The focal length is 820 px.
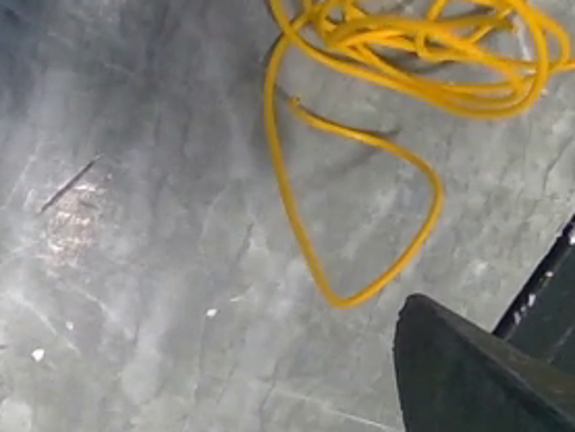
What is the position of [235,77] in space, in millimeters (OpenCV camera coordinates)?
(-12, -30, 179)

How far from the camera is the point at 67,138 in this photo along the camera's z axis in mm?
174

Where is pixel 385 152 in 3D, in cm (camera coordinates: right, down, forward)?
(2.3, -1.5, 20.0)

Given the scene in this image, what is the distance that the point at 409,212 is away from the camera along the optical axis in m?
0.21

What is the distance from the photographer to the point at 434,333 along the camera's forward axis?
12.7 cm

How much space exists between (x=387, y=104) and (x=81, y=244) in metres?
0.08

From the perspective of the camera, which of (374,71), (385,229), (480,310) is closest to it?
(374,71)

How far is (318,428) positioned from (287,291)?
0.05 m

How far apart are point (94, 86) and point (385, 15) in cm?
6.6

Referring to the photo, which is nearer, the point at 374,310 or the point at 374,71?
the point at 374,71

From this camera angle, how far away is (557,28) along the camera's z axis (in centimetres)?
19.4

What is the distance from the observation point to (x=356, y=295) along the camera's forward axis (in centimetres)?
21.7

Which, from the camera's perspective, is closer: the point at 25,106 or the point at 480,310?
the point at 25,106

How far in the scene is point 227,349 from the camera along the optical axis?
213 mm

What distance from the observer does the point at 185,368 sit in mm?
212

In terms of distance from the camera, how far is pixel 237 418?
225 mm

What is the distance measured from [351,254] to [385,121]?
0.04 meters

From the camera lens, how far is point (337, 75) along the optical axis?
0.19 metres

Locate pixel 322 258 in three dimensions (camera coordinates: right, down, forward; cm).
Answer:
(0.8, 1.1, 20.8)

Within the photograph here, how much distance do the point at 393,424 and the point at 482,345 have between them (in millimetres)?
134

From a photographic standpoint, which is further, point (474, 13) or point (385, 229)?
point (385, 229)

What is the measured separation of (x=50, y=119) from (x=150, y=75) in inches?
0.92

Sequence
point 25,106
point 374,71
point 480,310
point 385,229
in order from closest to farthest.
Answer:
point 25,106 < point 374,71 < point 385,229 < point 480,310
